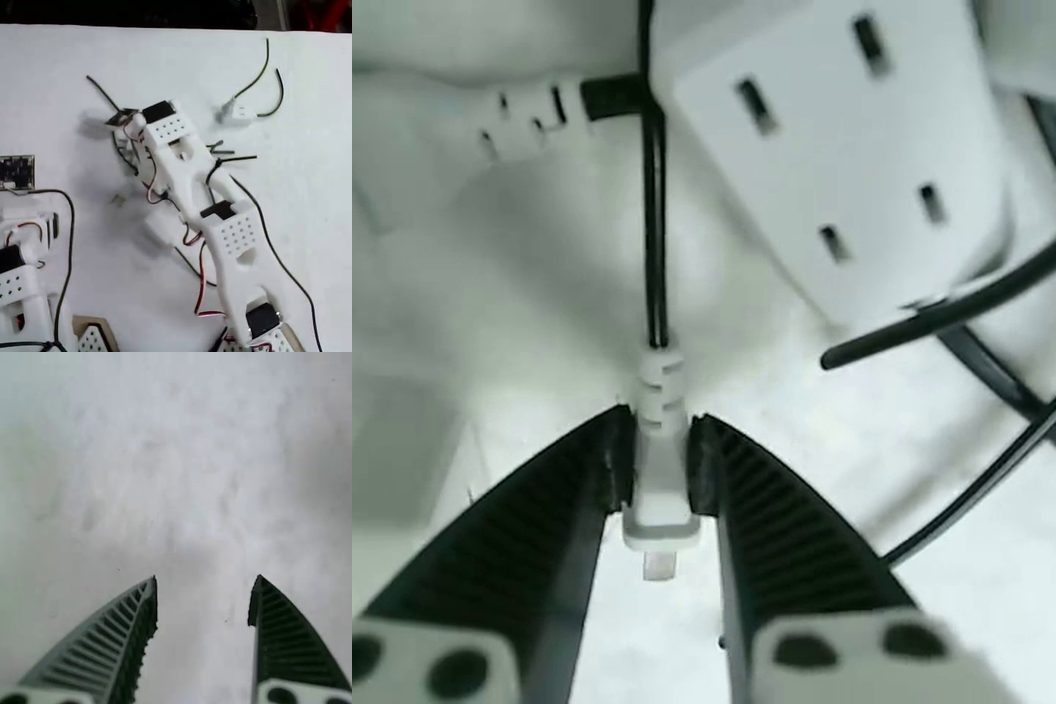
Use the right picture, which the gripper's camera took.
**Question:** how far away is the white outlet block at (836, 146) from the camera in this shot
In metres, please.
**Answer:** The camera is 0.072 m from the white outlet block at (836, 146).

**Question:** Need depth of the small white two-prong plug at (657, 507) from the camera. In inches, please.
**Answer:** Looks like 4.8 in.

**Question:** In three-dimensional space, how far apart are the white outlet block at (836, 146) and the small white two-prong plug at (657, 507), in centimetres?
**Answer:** Somewhere around 7.5 cm.

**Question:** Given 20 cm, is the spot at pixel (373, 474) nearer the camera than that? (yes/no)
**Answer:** yes

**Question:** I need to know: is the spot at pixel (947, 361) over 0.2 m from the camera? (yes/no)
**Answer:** no

